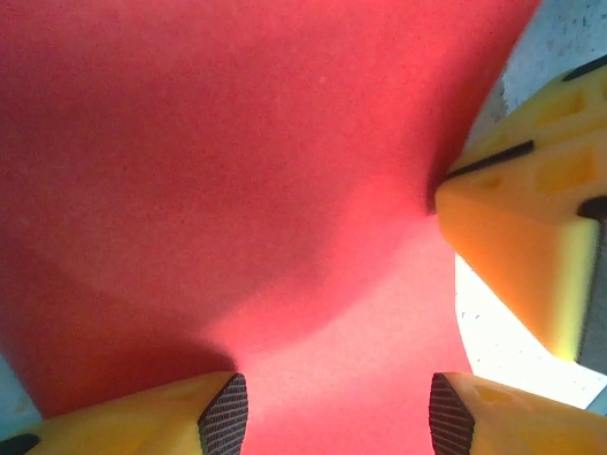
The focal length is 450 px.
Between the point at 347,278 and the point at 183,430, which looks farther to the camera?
the point at 347,278

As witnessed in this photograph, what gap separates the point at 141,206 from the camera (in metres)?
0.068

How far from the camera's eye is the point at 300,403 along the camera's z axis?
0.348 feet

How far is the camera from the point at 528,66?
107 mm

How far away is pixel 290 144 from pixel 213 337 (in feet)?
0.127

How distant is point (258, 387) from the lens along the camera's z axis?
9.7 cm

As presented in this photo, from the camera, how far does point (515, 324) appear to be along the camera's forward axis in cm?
15.9

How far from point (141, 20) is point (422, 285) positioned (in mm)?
88

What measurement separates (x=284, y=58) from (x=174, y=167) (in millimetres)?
24

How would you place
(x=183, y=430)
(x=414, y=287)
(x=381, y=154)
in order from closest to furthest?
(x=183, y=430)
(x=381, y=154)
(x=414, y=287)

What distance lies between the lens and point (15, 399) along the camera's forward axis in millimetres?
70

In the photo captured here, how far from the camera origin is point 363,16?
2.96 inches

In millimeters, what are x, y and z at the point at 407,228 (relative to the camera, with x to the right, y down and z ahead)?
(24, 0, 103)

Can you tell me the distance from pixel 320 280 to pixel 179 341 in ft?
0.099

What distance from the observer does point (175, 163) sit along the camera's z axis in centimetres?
6.9

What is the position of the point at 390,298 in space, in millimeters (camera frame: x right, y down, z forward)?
(22, 18, 110)

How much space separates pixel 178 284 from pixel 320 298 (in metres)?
0.032

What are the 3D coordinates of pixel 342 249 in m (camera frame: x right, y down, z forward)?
(0.008, 0.005, 0.094)

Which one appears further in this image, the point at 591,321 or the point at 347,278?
the point at 347,278

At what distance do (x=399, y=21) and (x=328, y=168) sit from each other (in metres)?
0.029

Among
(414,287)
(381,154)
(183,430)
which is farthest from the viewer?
(414,287)

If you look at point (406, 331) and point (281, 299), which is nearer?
point (281, 299)

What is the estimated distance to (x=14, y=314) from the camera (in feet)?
0.211
